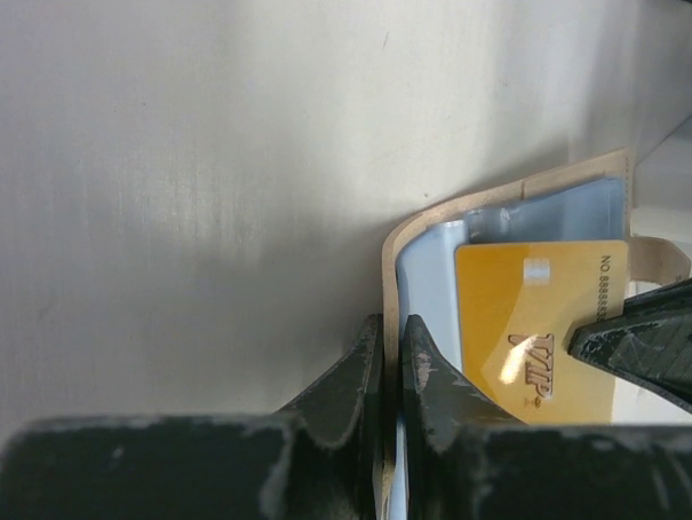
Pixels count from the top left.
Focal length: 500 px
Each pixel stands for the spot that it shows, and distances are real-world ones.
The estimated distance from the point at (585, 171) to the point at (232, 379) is 14.9 centimeters.
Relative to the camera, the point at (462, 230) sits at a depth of 15.8 centimeters.
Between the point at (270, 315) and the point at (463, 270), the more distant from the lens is the point at (463, 270).
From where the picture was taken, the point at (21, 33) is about 9.0 centimeters away.
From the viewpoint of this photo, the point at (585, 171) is 18.5 centimeters away.
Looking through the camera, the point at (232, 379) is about 12.8 centimeters away.
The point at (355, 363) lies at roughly 10.1 centimeters from the camera.
